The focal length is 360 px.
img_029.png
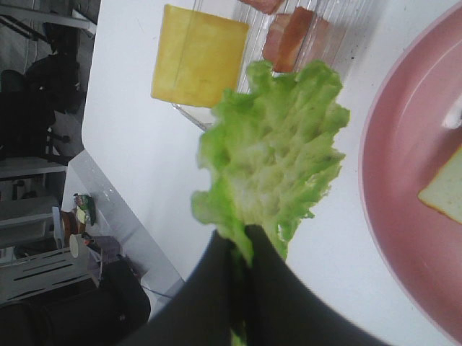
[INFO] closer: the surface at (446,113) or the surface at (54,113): surface at (446,113)
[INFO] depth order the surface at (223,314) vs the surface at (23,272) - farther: surface at (23,272)
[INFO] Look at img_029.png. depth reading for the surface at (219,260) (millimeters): 94
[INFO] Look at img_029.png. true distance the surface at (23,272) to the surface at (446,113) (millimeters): 1212
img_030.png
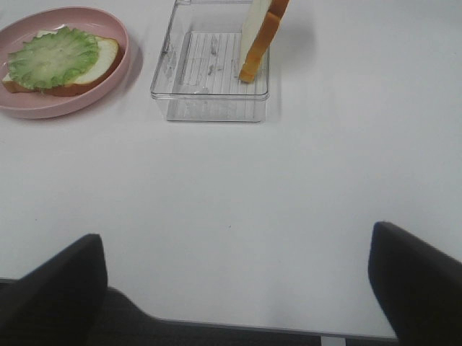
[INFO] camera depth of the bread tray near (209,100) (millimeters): 394
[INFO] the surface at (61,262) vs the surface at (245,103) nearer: surface at (61,262)
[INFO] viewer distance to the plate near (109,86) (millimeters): 447
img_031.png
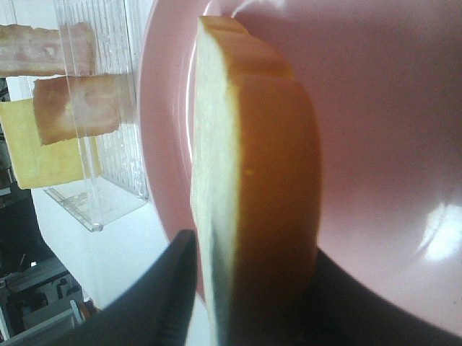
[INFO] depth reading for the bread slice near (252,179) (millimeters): 74
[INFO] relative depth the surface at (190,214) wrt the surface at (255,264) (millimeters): 153
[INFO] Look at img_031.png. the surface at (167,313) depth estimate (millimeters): 77
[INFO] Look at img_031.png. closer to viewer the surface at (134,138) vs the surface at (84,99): surface at (84,99)
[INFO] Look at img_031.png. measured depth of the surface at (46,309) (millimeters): 2882
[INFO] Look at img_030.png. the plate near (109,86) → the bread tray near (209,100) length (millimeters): 139
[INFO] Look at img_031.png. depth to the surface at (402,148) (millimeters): 130
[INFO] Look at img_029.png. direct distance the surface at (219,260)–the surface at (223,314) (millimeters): 22
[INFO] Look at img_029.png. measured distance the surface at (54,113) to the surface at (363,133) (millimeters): 2273
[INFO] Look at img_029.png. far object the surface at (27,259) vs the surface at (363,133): surface at (27,259)
